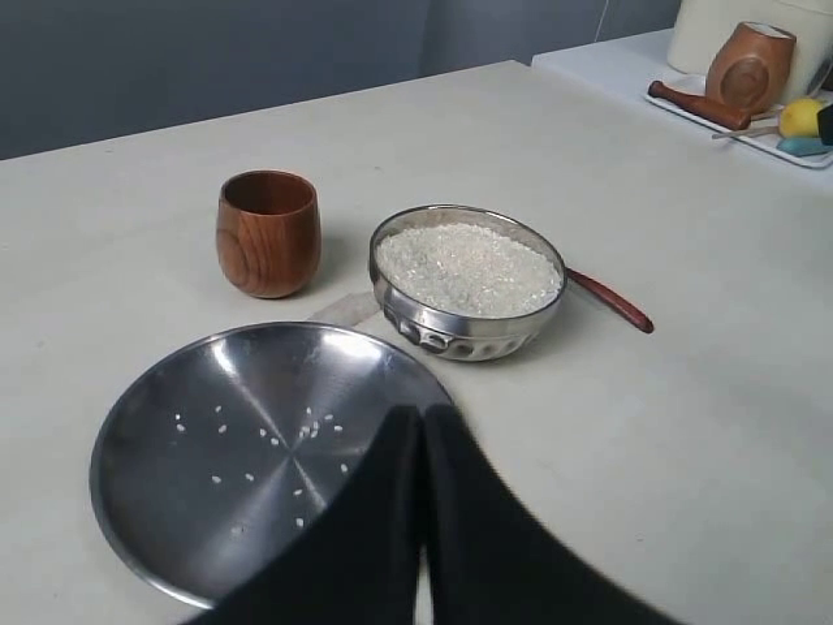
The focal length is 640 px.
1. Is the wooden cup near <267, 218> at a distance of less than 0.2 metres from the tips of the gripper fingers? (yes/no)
No
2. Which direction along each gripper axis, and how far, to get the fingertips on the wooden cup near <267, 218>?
0.100 metres left; 0.037 metres down; 0.316 metres forward
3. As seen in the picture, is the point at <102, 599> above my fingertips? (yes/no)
No
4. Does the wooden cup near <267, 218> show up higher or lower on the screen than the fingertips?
Higher
